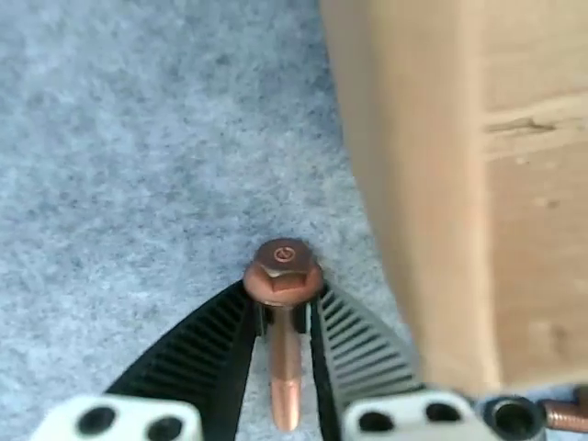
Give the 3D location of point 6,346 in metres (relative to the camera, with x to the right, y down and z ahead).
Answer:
(-0.088, 0.039, 0.128)

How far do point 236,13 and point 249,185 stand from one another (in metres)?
0.037

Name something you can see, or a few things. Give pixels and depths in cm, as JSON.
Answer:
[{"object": "bolt", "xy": [283, 277], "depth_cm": 10.6}]

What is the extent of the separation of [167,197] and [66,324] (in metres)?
0.055

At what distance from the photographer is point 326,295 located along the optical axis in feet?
0.358

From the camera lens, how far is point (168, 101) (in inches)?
3.56

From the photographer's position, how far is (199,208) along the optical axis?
10.4cm

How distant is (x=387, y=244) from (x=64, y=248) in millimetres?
84

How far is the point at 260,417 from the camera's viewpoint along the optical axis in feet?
0.482

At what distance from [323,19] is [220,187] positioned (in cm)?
4.4

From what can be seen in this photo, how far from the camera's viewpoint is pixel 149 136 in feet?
0.310

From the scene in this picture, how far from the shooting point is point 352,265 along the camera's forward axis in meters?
0.113

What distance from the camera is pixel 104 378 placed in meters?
0.134

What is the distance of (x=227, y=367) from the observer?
0.294ft

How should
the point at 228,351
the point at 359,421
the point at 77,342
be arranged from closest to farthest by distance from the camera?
1. the point at 359,421
2. the point at 228,351
3. the point at 77,342

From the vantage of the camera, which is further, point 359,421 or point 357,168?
point 357,168

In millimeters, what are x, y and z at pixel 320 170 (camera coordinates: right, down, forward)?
(6, -12, 99)
